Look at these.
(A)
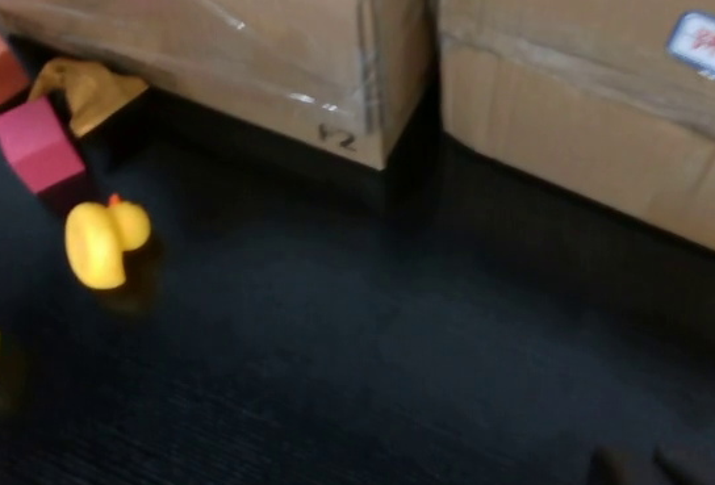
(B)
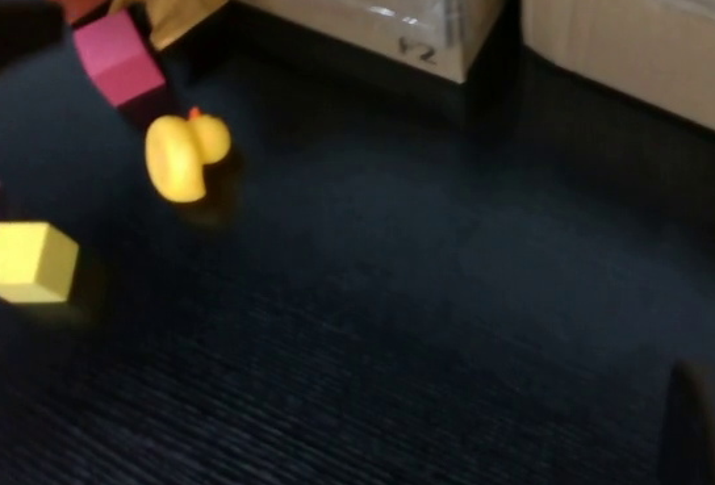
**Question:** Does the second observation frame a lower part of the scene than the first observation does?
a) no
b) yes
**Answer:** b) yes

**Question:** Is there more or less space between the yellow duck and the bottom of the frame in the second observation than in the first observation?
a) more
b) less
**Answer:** a) more

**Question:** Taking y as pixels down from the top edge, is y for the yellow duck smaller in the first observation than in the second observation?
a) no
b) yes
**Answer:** a) no

